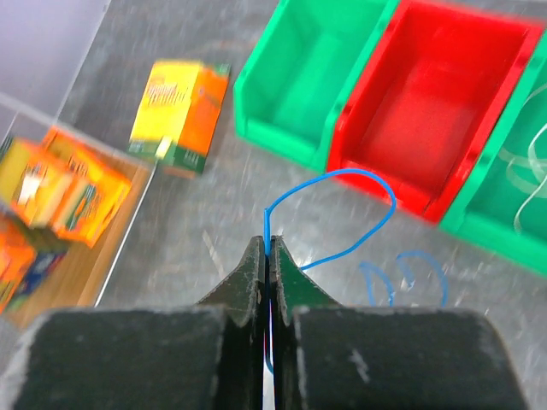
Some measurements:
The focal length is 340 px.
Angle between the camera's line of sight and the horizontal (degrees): 68
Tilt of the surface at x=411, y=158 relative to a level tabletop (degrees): 2
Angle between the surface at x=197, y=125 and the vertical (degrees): 1
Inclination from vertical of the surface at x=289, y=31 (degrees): 5
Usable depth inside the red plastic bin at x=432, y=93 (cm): 7.9
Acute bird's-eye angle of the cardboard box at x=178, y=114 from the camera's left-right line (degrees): 75
